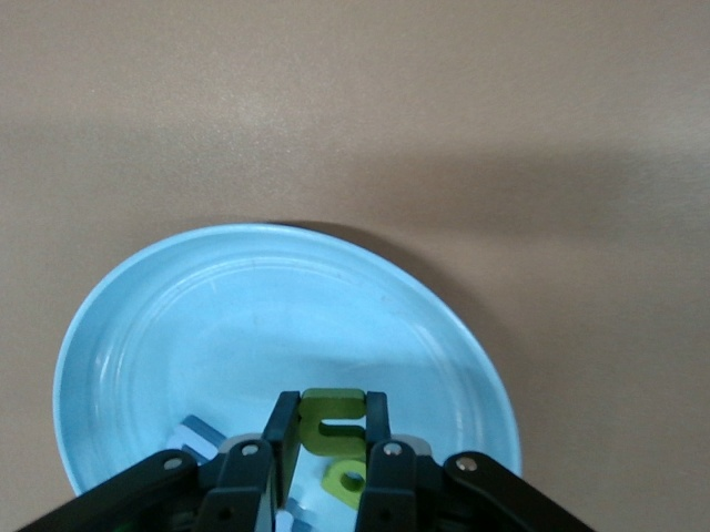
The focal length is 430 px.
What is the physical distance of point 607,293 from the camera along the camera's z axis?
0.549ft

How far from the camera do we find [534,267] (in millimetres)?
169

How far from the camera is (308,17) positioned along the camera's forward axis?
160mm

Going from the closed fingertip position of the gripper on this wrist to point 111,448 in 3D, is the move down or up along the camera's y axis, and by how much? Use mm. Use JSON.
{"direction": "down", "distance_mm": 23}

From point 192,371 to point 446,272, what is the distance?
0.12 m

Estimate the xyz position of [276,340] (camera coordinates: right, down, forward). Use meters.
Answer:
(-0.035, 0.030, 0.187)

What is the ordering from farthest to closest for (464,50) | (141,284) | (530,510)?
(141,284) → (464,50) → (530,510)

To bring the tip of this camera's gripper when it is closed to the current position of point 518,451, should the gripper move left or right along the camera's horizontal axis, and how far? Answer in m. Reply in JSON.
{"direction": "right", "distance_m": 0.070}

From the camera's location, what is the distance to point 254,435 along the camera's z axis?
133 mm

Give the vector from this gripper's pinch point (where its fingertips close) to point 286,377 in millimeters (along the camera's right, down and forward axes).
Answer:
(-21, -15, 26)

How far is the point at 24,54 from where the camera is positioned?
179 millimetres

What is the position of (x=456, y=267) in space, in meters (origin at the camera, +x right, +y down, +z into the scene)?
(0.039, -0.001, 0.173)

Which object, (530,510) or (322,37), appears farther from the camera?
(322,37)

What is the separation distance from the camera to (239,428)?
0.20 metres

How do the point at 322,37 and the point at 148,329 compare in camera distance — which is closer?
the point at 322,37

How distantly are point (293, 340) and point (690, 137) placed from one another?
6.62 inches

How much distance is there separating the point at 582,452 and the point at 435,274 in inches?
4.02

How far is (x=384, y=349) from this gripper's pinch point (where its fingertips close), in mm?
39

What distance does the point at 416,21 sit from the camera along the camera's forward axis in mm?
155

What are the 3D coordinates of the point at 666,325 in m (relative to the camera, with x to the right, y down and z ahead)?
(0.121, 0.021, 0.167)

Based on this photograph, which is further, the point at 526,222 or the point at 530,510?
the point at 526,222

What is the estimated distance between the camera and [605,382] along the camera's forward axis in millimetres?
176

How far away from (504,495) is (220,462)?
0.249ft

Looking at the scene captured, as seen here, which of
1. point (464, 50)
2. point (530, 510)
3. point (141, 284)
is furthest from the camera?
point (141, 284)

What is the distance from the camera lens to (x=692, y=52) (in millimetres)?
145

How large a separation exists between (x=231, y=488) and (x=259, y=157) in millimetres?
124

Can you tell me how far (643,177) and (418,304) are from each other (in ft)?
0.31
